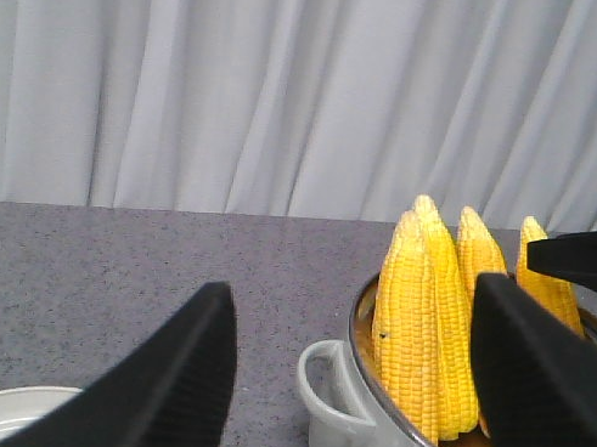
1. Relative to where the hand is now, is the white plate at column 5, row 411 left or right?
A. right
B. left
B.
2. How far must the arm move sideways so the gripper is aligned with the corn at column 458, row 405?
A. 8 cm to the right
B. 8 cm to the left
A.
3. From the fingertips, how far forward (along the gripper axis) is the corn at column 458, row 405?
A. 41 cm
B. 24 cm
B.
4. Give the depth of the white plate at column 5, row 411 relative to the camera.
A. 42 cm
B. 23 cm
A.
